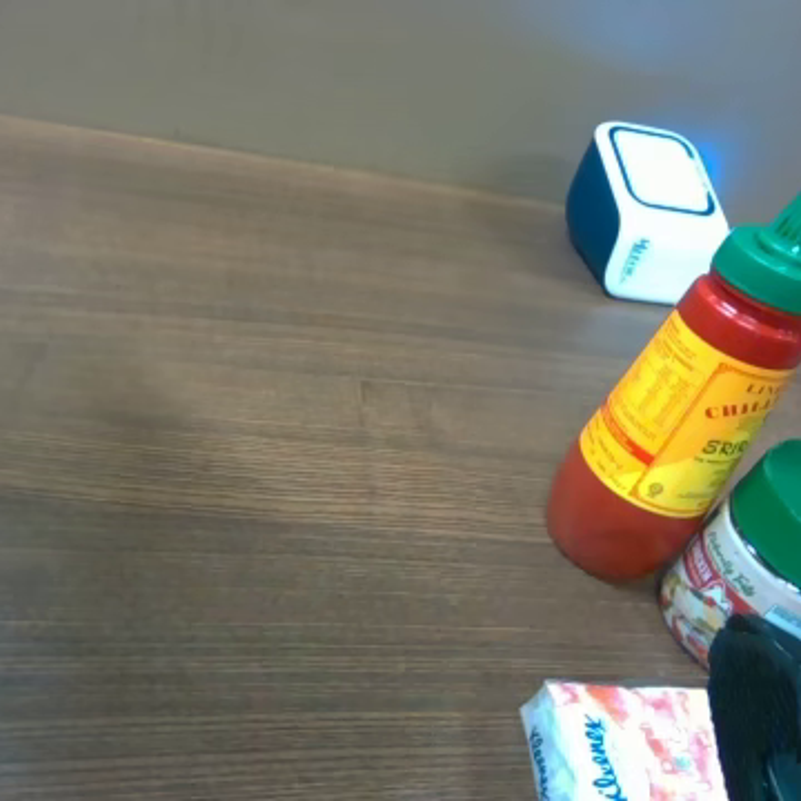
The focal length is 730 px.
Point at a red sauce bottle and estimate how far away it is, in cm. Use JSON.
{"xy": [668, 434], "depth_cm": 27.0}
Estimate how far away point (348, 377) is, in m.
0.39
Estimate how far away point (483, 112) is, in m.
0.58
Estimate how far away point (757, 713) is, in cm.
8.1
